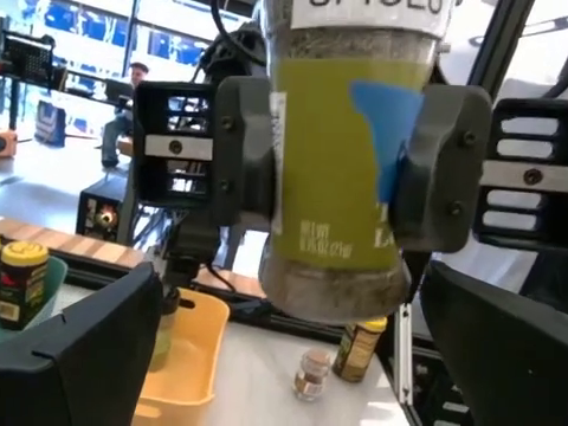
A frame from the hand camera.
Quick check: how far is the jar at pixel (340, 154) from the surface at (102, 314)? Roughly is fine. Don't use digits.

sixty millimetres

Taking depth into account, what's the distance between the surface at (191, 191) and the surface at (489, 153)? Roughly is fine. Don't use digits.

one hundred twenty-nine millimetres

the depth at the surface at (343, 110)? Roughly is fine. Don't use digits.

eighty-six millimetres

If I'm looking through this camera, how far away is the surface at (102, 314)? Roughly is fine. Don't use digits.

seventy millimetres

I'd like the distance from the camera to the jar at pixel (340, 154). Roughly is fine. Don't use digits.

eighty-nine millimetres

